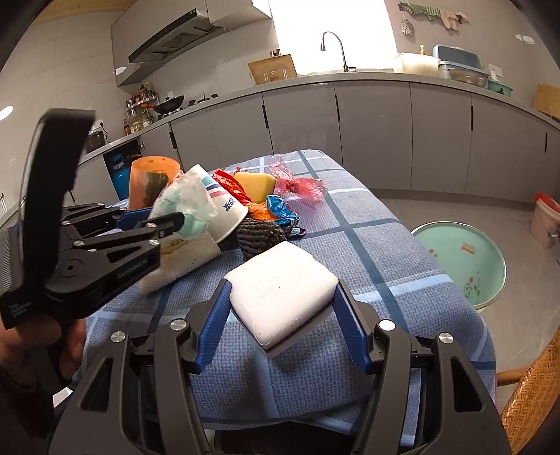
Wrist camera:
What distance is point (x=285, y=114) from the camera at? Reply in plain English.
The depth is 114.1cm.

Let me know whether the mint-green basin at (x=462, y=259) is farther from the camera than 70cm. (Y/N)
N

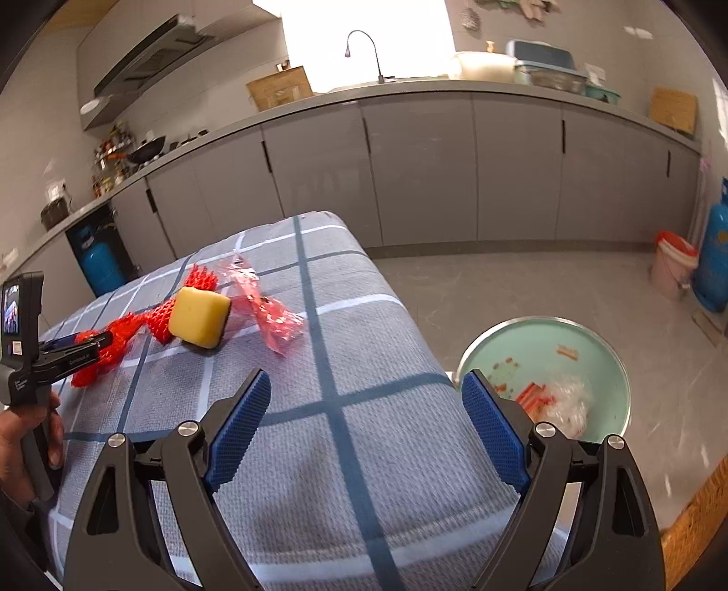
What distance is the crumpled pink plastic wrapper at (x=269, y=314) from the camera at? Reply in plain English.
The depth is 22.6cm.

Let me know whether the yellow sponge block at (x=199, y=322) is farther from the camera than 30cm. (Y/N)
N

